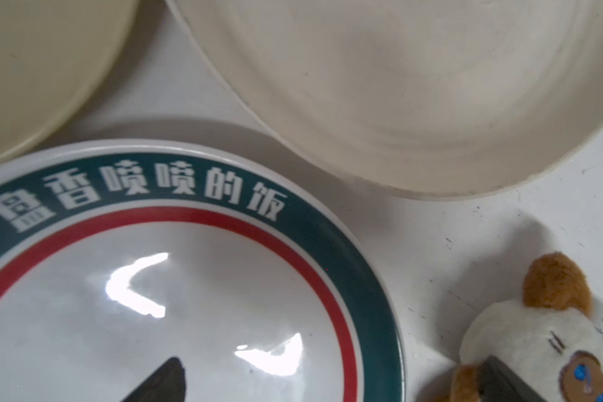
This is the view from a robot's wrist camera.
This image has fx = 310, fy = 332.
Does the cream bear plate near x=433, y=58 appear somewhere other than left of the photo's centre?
yes
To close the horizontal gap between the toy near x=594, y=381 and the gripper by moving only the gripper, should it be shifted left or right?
right
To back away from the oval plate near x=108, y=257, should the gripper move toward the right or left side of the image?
right
